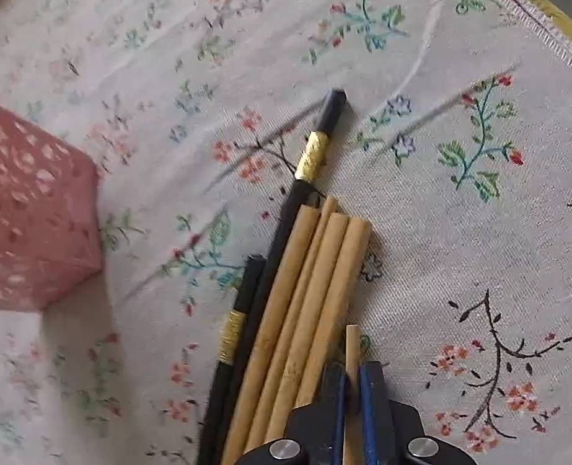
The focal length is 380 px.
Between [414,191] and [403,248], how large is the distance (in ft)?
0.07

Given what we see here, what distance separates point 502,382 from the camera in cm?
10.2

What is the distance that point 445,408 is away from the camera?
0.11 m

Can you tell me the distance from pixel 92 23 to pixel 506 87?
278 millimetres

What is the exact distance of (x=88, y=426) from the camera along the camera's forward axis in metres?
0.15

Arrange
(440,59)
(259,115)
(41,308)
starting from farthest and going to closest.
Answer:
(41,308)
(259,115)
(440,59)

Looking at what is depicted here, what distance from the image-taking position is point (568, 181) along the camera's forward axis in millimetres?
107

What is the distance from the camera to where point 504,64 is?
0.405 feet

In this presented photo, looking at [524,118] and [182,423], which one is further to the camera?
[182,423]

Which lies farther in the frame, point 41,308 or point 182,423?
point 41,308

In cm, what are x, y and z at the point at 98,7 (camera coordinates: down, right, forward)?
(-17.7, -15.4, 23.6)

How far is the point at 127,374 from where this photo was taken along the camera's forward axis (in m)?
0.15

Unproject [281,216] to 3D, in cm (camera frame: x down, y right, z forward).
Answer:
(-0.6, -0.2, 13.3)

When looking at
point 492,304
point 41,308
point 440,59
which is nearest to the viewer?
point 492,304

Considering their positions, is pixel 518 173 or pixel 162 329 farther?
pixel 162 329

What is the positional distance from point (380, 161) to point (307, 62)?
5.9cm

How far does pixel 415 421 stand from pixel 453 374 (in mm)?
35

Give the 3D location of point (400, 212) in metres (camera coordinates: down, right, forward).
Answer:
(-0.007, 0.038, 0.126)

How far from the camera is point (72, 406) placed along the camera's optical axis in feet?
0.53

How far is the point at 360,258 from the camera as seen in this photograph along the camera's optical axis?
0.12 metres

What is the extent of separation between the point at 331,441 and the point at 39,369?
18.5 cm

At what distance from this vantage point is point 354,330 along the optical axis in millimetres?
117

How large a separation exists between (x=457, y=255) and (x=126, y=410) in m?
0.15
